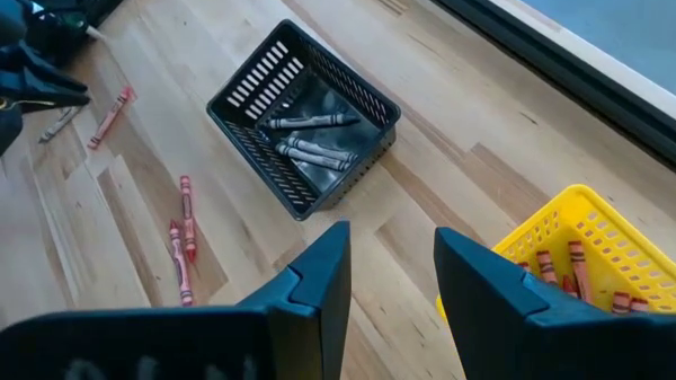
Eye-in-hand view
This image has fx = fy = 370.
Gripper needs to face the pink crayon at column 181, row 271. What's the shift across and up/down?
[A] left by 19.4 centimeters, down by 15.6 centimeters
[B] right by 19.4 centimeters, down by 15.6 centimeters
[C] left by 19.4 centimeters, up by 15.6 centimeters
[D] right by 19.4 centimeters, up by 15.6 centimeters
A
The reddish-orange crayon at column 622, row 299: still ahead of the fingertips after they advance 6 centimeters in the direction they face?
[A] Yes
[B] No
A
In this picture, the reddish-orange crayon at column 622, row 299 is left of the gripper or right?
[A] right
[B] left
A
Quick one: fingertip distance to the orange-red crayon at column 186, row 192?
[A] 57.6 centimeters
[B] 34.1 centimeters
[C] 20.2 centimeters
B
left/right + up/down from the tool axis to the yellow bin at column 632, row 268
[A] left by 14.8 centimeters, down by 7.2 centimeters
[B] right by 14.8 centimeters, up by 7.2 centimeters
[C] right by 14.8 centimeters, down by 7.2 centimeters
[D] left by 14.8 centimeters, up by 7.2 centimeters
C
How far ahead of the fingertips, in the direction they point, is the yellow bin at column 632, row 268?
[A] 17.5 centimeters
[B] 4.6 centimeters
[C] 8.9 centimeters
C
Forward gap along the tool axis between gripper tips and the pink crayon at column 181, row 271?
[A] 32.6 centimeters
[B] 20.6 centimeters
[C] 51.4 centimeters
B
